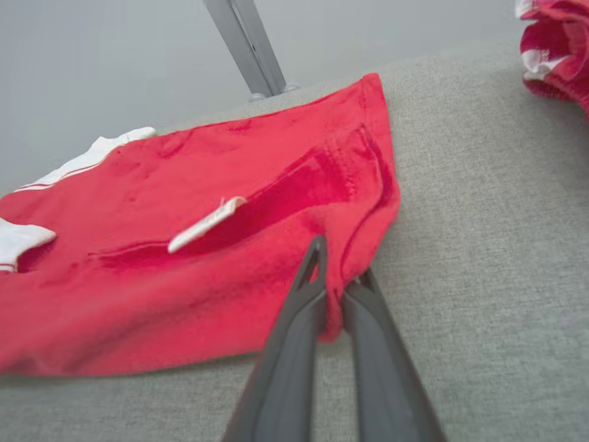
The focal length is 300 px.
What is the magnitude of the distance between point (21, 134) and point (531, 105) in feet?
3.14

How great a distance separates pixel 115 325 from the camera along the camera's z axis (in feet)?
0.54

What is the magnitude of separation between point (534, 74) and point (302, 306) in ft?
0.66

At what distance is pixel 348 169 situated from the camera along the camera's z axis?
0.16 metres

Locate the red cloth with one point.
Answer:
[332,288]

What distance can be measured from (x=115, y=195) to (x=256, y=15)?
0.41 meters

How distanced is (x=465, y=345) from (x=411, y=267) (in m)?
0.04

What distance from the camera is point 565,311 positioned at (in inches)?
4.37

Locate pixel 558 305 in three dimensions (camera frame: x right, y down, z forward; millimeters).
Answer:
(109, 35, 113)

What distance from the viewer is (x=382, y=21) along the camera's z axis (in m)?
0.50

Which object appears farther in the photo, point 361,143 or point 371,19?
point 371,19

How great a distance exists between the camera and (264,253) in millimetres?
145

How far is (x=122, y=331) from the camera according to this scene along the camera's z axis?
0.17 m

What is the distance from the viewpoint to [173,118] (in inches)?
26.62

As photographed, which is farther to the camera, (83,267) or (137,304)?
(83,267)

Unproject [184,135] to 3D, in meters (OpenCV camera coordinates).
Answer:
(-0.101, -0.079, 0.292)

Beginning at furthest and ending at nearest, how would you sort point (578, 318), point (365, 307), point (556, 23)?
point (556, 23) > point (578, 318) > point (365, 307)

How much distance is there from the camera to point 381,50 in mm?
535
